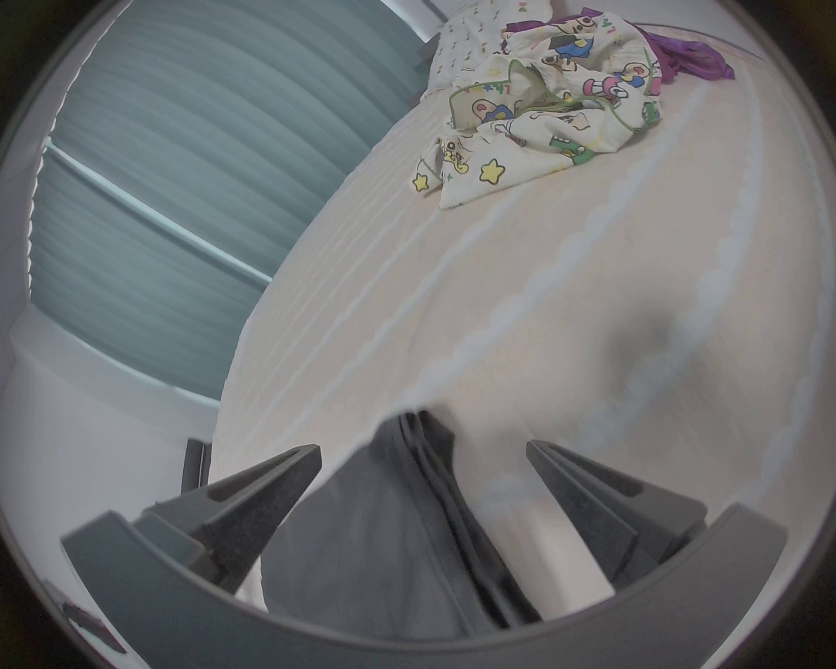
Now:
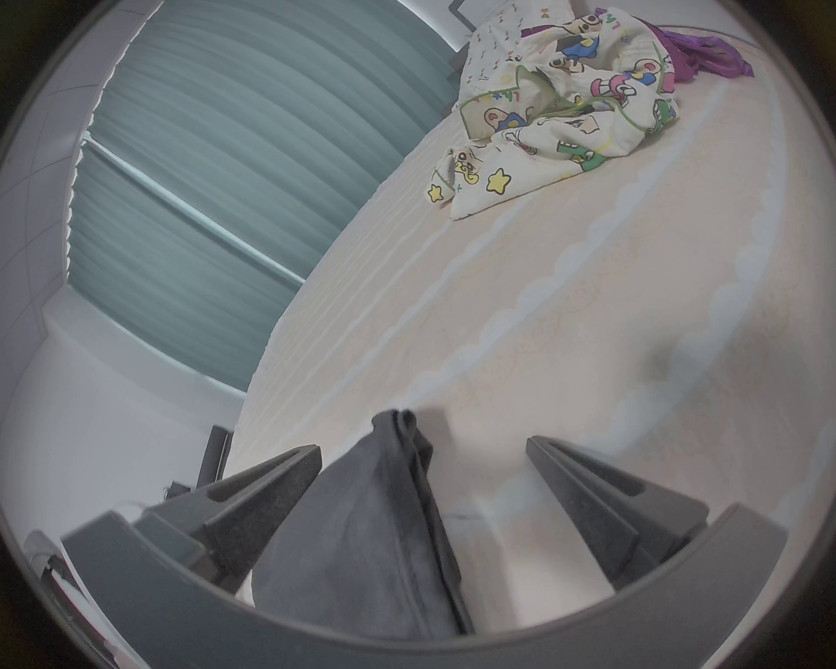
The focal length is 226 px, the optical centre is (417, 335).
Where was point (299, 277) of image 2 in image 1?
[266, 275]
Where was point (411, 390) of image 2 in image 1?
[423, 379]
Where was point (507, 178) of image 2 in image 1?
[501, 169]
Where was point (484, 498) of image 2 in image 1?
[520, 474]
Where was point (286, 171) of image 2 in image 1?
[249, 165]
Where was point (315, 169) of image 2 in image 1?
[280, 161]
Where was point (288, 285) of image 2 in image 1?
[254, 285]
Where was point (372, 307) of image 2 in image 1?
[361, 300]
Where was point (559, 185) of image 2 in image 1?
[551, 177]
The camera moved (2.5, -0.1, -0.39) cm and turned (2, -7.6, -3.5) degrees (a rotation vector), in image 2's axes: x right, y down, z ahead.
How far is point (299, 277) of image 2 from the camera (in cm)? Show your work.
In image 1: (266, 275)
Lens distortion: too large to triangulate
Depth by eye: about 146.9 cm
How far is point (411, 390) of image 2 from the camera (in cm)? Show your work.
In image 1: (423, 379)
Lens distortion: small
With the camera's turn undone = (423, 379) rotated by (-2, 7.6, 3.5) degrees = (450, 389)
Parallax in x = 450 - 411 = 39 px
Pixels from centre = 450 - 417 = 33 px
Depth = (focal length * move right - pixels from centre * move ahead) / parallax = (226 * 2.5 - 33 * (-0.39)) / 39 = (565 - (-12.87)) / 39 = 577.87 / 39 = 14.8 cm
